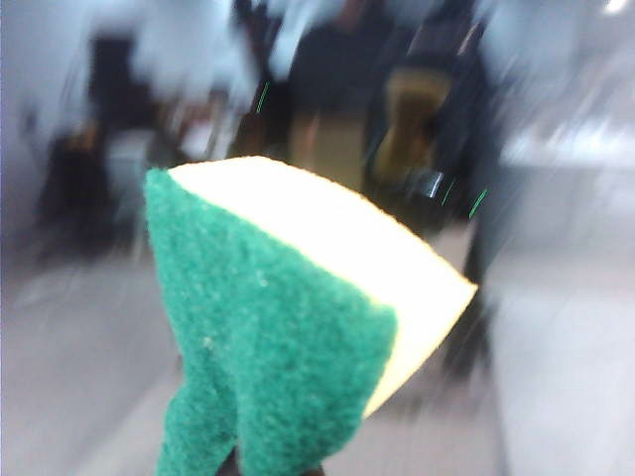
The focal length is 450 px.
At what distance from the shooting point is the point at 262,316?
91 mm

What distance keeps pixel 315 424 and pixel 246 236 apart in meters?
0.039

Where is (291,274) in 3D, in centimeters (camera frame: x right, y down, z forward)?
(-0.6, 0.7, 8.8)

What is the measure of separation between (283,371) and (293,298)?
15mm

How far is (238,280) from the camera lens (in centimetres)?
9.2

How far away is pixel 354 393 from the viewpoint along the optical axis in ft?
0.286

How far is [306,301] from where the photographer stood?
88mm

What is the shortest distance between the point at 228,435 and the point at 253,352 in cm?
3.0

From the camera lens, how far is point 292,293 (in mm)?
89

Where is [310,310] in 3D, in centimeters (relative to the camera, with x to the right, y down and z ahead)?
(-0.3, 1.4, 8.8)

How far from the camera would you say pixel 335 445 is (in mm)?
89

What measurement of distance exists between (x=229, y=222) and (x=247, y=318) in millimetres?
20

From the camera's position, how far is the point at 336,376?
0.285ft

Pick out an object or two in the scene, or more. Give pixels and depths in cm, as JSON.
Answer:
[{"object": "sponge", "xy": [287, 318], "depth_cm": 8.9}]

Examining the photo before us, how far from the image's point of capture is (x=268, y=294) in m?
0.090
